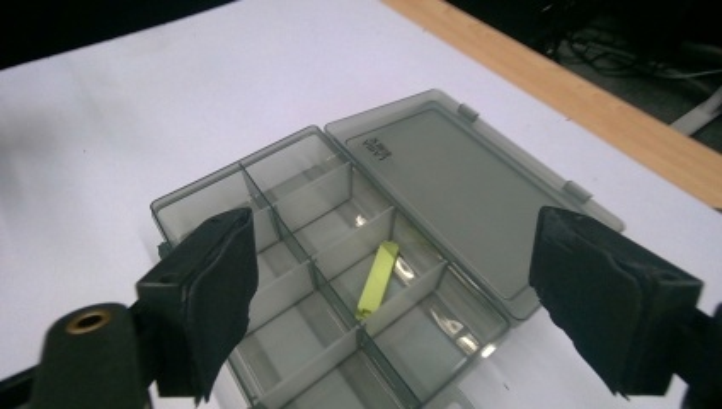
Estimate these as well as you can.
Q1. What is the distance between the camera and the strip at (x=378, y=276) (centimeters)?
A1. About 24.6cm.

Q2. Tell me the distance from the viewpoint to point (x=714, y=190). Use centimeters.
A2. Around 31.4cm.

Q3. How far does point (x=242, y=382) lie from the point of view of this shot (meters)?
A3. 0.206m.

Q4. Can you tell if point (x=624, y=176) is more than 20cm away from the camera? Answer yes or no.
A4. yes

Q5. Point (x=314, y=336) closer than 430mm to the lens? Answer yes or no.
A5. yes

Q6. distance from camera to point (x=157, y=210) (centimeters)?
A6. It's about 23.9cm away.

